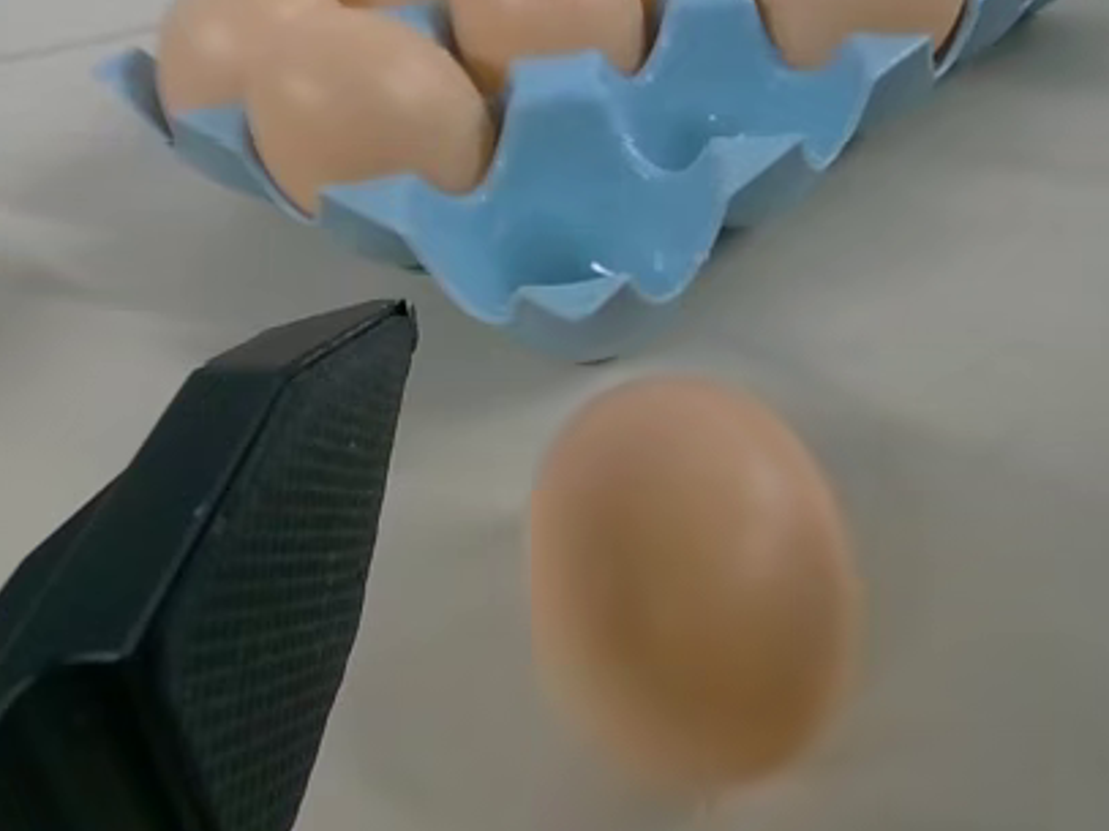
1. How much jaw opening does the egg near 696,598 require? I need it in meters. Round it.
Roughly 0.04 m.
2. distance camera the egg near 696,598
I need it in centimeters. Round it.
Roughly 12 cm.
